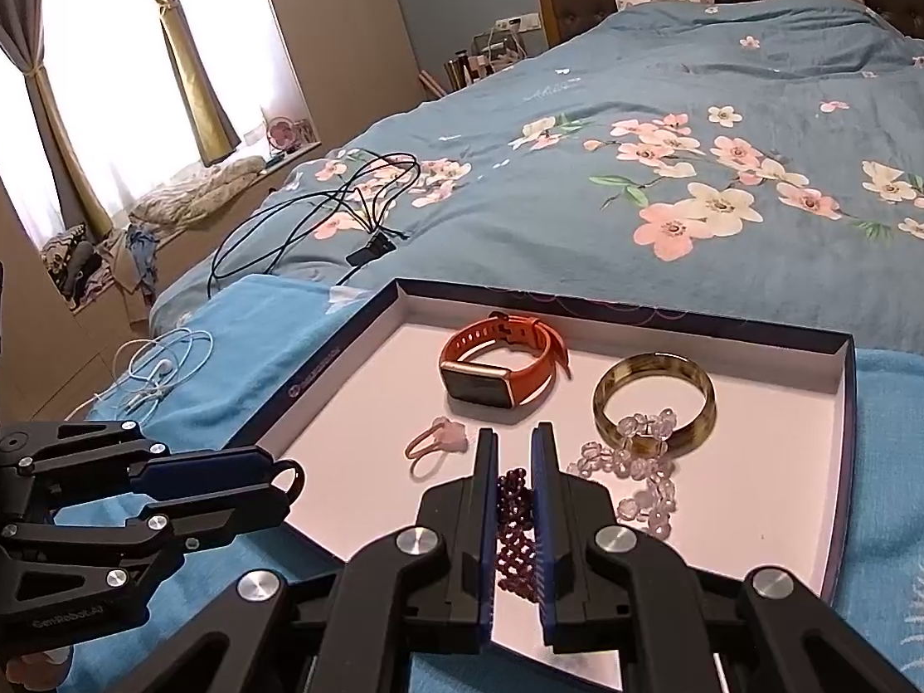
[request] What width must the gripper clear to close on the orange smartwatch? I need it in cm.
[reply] roughly 7.1 cm
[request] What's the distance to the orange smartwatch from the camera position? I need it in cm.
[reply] roughly 26.6 cm
